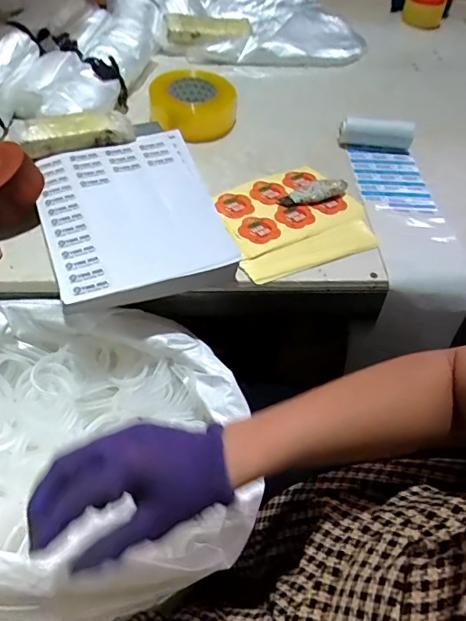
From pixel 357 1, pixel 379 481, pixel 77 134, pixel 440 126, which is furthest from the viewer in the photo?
pixel 357 1

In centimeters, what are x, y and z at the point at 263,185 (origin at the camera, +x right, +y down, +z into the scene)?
(4.3, -18.0, 66.5)

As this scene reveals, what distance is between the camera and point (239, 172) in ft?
2.344

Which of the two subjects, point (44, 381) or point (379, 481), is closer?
point (379, 481)

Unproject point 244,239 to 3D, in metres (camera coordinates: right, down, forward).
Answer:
(0.014, -0.090, 0.586)

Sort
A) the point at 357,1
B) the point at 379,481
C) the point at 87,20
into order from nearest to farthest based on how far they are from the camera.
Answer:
1. the point at 379,481
2. the point at 87,20
3. the point at 357,1

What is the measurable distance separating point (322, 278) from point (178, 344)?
19.7cm

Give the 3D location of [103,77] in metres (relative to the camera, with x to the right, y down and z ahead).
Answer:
(-0.204, -0.368, 0.729)

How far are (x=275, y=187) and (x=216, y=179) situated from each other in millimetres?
103

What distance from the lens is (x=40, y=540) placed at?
1.017ft

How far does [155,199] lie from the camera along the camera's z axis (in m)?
0.591

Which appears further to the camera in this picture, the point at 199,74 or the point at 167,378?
the point at 199,74

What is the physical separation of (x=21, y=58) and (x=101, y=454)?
0.661 meters

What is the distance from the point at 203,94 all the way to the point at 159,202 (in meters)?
0.290

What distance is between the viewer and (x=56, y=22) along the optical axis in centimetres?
80.7

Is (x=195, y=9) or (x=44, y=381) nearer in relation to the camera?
(x=44, y=381)

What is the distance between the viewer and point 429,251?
23.49 inches

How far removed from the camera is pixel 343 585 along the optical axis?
1.220 ft

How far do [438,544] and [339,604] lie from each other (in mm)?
97

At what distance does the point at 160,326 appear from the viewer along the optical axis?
0.574 metres

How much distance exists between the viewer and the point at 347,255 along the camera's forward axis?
0.606 m

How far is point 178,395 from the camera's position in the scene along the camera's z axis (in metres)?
0.552

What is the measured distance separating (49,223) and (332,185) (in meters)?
0.381
